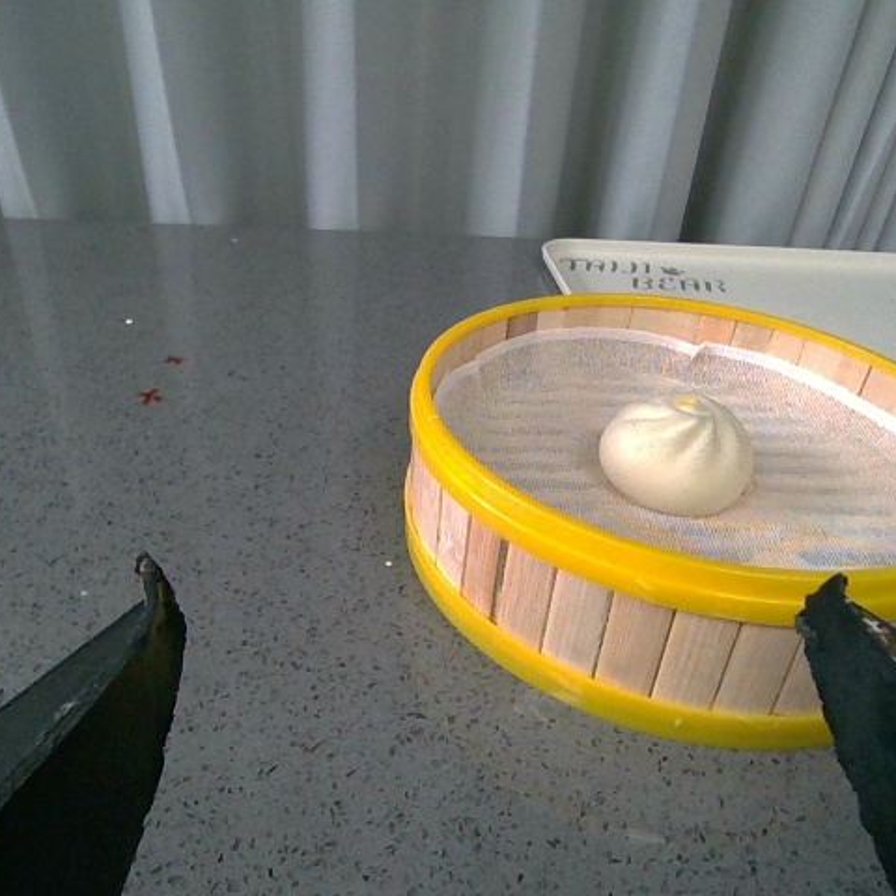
[INFO] fingertips to the small cream-white pleated bun located at (676, 452) (inches): 7.8
